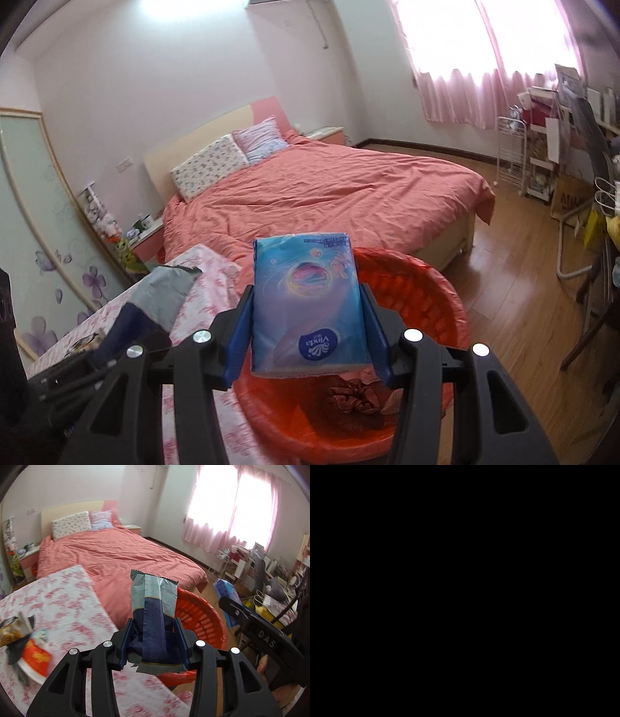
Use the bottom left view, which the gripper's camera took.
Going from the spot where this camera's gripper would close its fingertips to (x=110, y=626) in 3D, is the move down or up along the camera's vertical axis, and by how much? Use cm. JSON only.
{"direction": "down", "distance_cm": 4.2}

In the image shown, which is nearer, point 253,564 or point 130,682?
point 130,682

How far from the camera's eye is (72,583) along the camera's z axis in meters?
0.32

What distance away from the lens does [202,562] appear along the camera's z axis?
240.0 cm

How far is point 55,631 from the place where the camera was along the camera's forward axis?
0.19 metres

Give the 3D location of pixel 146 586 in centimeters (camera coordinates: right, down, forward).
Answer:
(-0.8, -0.6, 12.0)

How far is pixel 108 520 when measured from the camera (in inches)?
72.06

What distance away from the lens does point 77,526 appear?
1.43 metres

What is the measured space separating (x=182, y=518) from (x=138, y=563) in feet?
6.75

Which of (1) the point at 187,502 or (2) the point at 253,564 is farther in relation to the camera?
(1) the point at 187,502

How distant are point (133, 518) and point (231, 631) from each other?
294.3 cm

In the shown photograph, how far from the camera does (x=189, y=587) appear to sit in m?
1.00

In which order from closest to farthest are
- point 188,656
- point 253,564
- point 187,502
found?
1. point 188,656
2. point 253,564
3. point 187,502

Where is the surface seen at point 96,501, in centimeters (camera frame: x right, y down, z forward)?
(-107.3, -165.9, 153.3)

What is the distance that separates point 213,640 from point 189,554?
252.2cm

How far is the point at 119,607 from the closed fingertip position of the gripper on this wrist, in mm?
511

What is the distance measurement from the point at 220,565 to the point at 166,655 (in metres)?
2.46

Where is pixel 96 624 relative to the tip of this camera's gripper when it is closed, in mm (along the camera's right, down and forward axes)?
(-128, 37, 107)

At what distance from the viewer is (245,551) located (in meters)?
1.37

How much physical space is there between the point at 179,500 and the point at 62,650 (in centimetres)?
305.9

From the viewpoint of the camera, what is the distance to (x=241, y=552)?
1459 millimetres

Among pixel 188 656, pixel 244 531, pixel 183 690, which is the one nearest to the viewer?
pixel 188 656

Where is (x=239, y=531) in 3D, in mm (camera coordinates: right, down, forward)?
(1551, -1098, 1548)

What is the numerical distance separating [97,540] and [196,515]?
6.484 ft

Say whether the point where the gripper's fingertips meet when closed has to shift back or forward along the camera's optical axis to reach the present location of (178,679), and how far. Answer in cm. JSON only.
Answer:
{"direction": "forward", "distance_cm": 5.6}

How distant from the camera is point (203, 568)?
2.33m

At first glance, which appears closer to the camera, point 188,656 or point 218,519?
point 188,656
